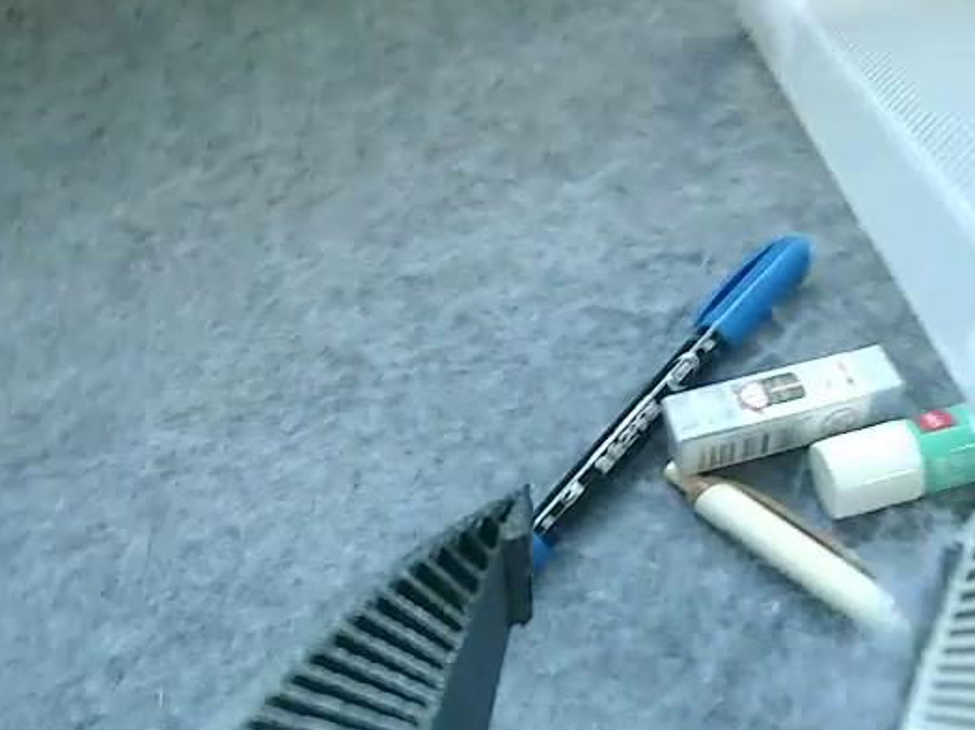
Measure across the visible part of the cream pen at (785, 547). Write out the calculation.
Physical span ≈ 1.4 cm
Opposite edges: (774, 565), (803, 522)
Apparent span = √((803 - 774)² + (565 - 522)²) = 52 px
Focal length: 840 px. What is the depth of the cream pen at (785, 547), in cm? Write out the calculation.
Depth = focal length · physical span / apparent span = 840 · 1.4 / 52 = 22.6 cm
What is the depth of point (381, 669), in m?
0.09
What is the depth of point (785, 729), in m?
0.19
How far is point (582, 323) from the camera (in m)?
0.26
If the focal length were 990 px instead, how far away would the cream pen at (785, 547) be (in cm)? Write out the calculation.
Depth = focal length · physical span / apparent span = 990 · 1.4 / 52 = 26.7 cm
